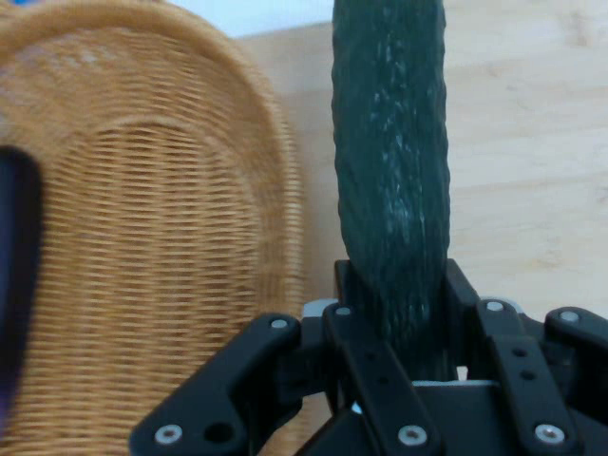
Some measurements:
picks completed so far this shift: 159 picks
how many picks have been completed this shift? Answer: 159 picks
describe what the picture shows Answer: A black gripper holds a dark green cucumber above a light wooden surface, with a tan wicker basket on the left that has a dark object at its edge.
Depth of point (90,32) from the viewer, in centimetres? Answer: 34.7 centimetres
Quick one: depth of point (515,375), in centimetres? Answer: 10.9 centimetres
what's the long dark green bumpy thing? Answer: a cucumber
Estimate the real-world distance between the cucumber seen at (391,170) and the basket seen at (162,247). Use centimetres. Answer: 20.7 centimetres
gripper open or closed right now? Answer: closed on an object
Assess if the basket seen at (162,247) is at a larger distance from the camera than the cucumber seen at (391,170). Answer: Yes
